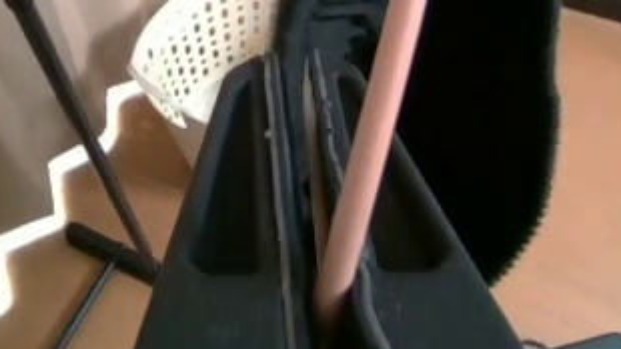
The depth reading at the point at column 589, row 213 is 131 centimeters.
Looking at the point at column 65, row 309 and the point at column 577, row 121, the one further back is the point at column 577, row 121.
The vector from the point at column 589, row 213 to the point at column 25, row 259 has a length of 110 centimeters.
